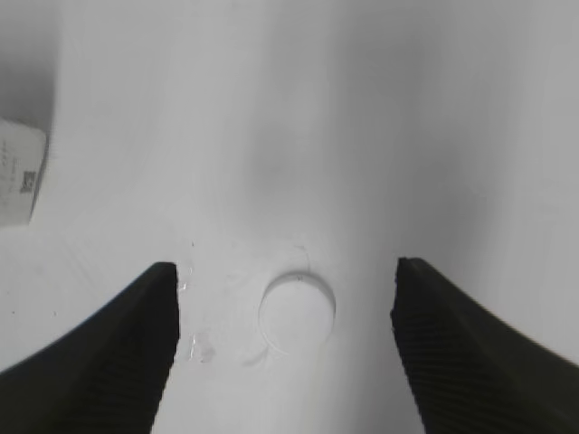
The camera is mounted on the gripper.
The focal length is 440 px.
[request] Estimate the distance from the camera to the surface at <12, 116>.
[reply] 237 mm
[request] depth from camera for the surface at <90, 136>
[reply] 235 mm
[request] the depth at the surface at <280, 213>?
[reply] 231 mm
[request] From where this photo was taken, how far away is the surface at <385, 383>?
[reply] 234 mm
